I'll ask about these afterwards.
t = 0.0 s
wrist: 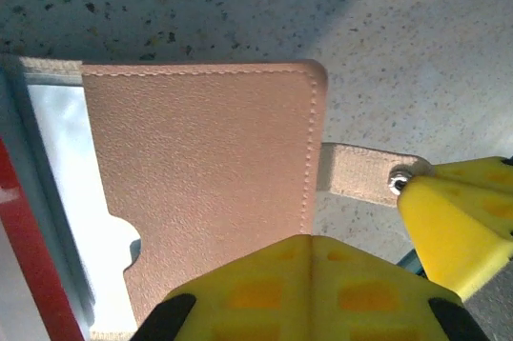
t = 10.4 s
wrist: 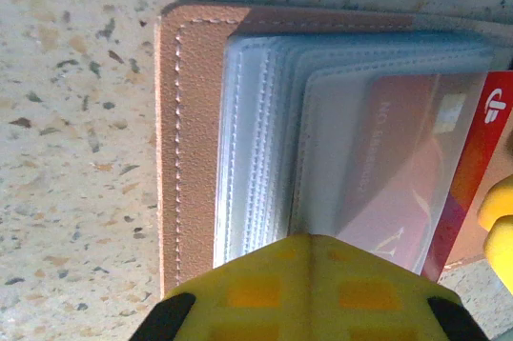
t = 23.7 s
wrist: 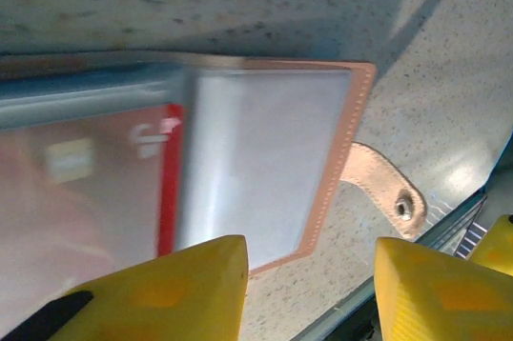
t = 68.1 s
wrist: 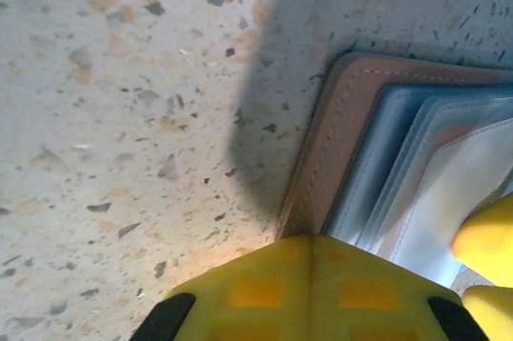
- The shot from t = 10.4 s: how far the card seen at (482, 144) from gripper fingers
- about 6.0 cm
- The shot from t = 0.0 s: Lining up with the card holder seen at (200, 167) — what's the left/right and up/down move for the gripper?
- 3.0 cm left; 1.5 cm up
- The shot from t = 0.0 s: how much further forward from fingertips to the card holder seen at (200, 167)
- about 1.6 cm
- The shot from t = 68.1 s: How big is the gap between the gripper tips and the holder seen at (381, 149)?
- about 3.4 cm
